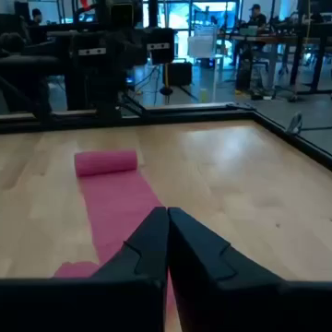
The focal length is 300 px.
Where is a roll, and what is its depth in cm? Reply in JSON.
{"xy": [106, 162], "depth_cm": 48.8}
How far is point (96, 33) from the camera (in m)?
0.51
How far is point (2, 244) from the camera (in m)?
0.34
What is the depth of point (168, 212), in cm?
10.0
